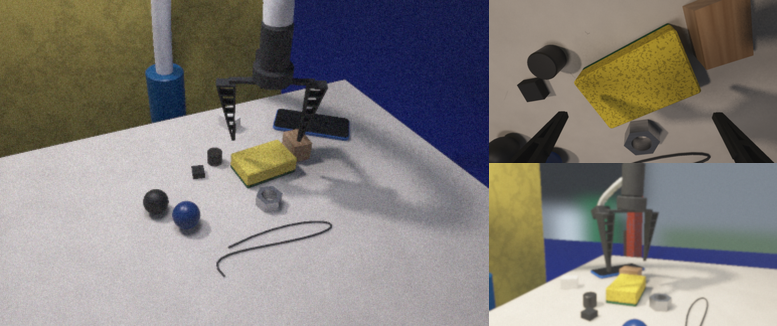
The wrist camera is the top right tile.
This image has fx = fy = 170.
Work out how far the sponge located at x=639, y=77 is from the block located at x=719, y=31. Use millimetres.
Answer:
Somewhere around 71 mm.
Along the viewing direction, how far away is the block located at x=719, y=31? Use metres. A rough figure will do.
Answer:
Around 0.12 m.
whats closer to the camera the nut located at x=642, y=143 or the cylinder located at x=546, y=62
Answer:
the cylinder
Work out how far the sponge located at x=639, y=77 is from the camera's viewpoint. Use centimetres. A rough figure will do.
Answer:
15 cm.
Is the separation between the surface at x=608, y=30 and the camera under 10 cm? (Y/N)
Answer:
N.
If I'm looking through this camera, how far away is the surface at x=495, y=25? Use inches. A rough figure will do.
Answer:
The camera is 6 in from the surface at x=495, y=25.
